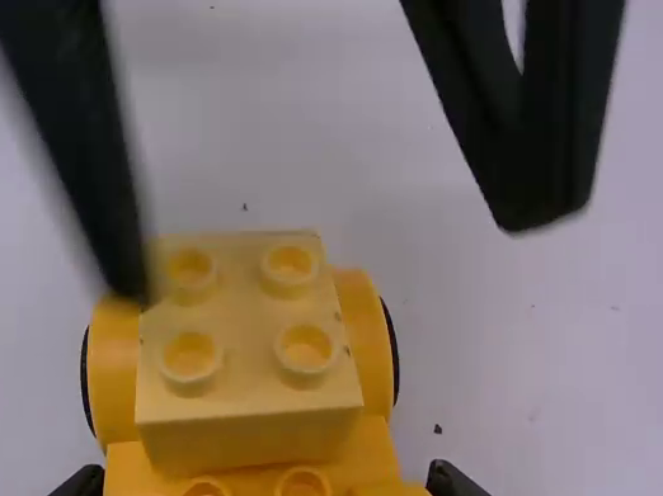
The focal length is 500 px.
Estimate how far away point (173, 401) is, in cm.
7.2
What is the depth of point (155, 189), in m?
0.17
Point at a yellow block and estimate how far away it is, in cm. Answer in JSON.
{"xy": [248, 381], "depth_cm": 7.4}
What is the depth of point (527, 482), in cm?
10.4
